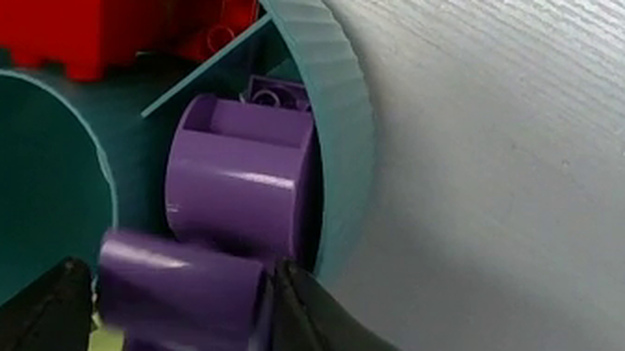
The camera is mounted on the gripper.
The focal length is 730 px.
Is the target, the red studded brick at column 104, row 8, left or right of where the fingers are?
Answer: Left
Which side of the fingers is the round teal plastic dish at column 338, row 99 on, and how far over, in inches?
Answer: Right: 1.5 in
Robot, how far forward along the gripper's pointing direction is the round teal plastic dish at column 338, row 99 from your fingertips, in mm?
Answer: 53 mm
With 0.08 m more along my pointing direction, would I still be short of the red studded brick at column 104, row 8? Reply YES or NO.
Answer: NO
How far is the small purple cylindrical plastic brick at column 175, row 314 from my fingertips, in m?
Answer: 0.013 m
